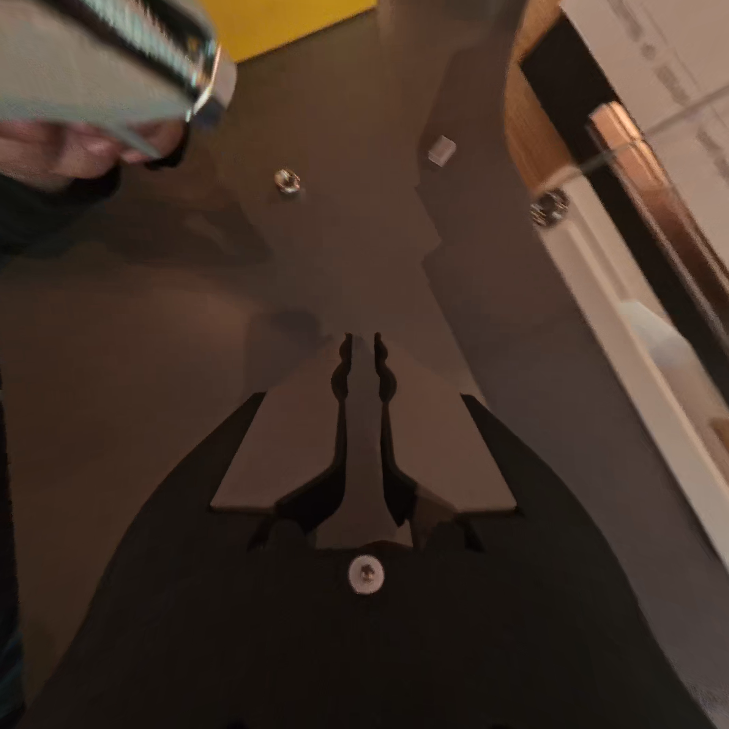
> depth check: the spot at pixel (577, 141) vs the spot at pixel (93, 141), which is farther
The spot at pixel (93, 141)
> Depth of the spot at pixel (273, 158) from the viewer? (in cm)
23.0cm
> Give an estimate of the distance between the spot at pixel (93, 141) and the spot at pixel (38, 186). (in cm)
6.8cm
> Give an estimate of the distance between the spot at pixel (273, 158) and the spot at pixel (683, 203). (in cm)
24.0cm
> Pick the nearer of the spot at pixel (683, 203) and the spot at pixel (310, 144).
The spot at pixel (683, 203)
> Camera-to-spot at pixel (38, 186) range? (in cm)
17.1cm
